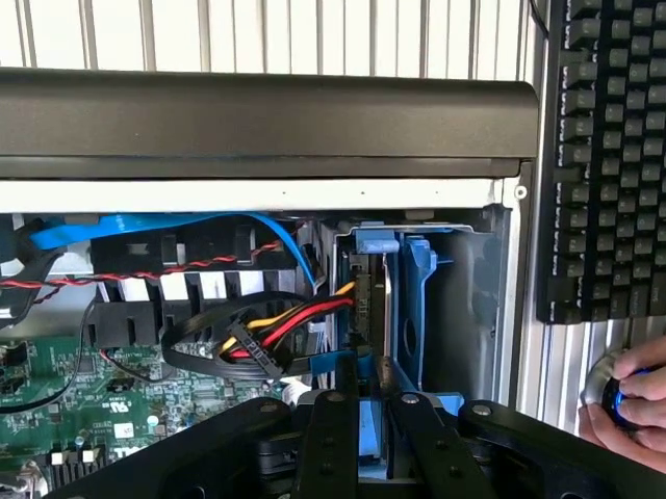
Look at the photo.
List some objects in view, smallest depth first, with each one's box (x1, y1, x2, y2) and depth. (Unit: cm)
blue flat cable: [30, 212, 315, 286]; 15.5 cm
blue plastic drive bracket: [398, 236, 452, 390]; 19.1 cm
green circuit board: [0, 338, 282, 470]; 30.5 cm
black keyboard: [538, 0, 666, 323]; 31.2 cm
black power connector cable: [529, 0, 549, 40]; 31.5 cm

